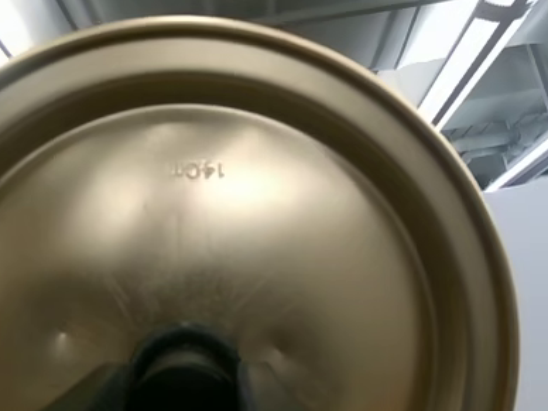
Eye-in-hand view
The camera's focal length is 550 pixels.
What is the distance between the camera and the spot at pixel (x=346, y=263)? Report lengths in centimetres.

Roughly 14.1 centimetres from the viewpoint.

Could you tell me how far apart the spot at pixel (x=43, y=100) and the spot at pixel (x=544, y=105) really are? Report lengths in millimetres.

Approximately 3481 millimetres.

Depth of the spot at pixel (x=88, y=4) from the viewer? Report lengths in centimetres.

186.9 centimetres, roughly.

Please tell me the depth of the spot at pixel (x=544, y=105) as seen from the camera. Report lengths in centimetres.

The spot at pixel (x=544, y=105) sits about 319.2 centimetres away.

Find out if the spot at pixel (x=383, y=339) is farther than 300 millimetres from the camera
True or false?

false

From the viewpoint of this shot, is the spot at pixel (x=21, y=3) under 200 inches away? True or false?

true

